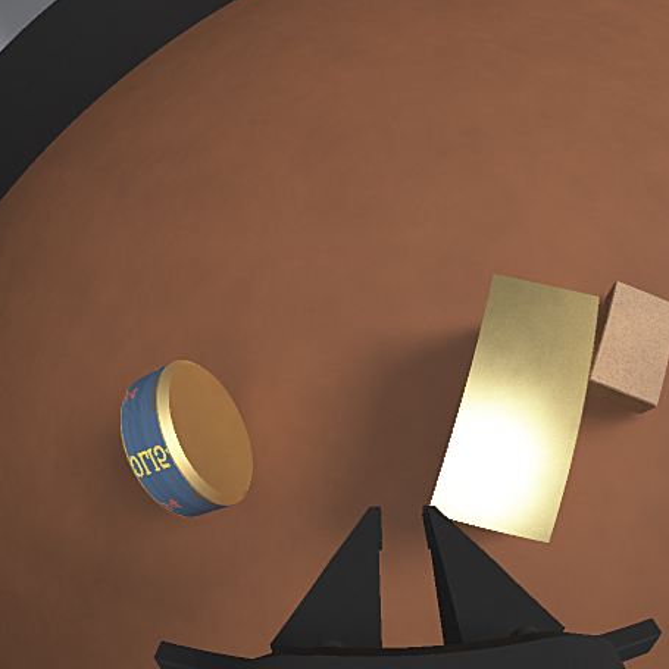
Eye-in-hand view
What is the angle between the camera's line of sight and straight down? 28°
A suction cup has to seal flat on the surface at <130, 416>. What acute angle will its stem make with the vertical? 9°
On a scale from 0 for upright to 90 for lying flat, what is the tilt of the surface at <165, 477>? 52°
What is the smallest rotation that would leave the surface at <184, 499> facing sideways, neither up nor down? 30°
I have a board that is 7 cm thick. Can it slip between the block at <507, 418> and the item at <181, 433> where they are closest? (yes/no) yes
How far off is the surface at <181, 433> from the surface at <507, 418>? 15 cm
